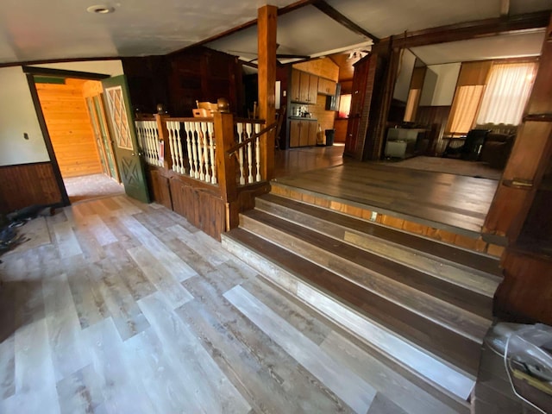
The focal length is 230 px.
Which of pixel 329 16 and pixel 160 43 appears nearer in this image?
pixel 329 16

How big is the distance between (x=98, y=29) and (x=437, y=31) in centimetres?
472

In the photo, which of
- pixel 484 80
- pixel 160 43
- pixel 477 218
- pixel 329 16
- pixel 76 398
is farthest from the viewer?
pixel 484 80

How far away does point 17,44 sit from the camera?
2.53 metres

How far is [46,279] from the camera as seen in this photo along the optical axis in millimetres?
2207

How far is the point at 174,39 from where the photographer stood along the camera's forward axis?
338cm

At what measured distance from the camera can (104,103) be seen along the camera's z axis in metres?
4.86

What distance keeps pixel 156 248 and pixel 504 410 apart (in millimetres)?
3069

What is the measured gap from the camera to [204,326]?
1.70m

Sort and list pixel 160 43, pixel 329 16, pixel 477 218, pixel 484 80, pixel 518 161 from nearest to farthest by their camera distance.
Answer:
pixel 518 161 → pixel 477 218 → pixel 329 16 → pixel 160 43 → pixel 484 80

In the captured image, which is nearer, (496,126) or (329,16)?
(329,16)

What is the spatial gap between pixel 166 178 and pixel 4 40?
2.12 meters

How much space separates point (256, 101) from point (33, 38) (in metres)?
5.08

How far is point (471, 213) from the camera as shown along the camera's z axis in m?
2.06

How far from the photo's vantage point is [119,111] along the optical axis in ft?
13.0

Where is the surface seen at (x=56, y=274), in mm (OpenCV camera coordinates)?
(-2192, 676, 2271)

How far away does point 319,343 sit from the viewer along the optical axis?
1565mm

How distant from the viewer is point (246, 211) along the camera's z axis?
2.89 metres

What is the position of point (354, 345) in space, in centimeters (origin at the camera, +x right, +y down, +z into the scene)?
(54, 94, 155)

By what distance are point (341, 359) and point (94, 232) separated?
3.43 m

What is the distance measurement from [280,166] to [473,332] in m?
3.29

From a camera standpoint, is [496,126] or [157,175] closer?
[157,175]

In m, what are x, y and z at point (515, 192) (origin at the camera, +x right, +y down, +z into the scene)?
(1.61, -0.10, 1.53)
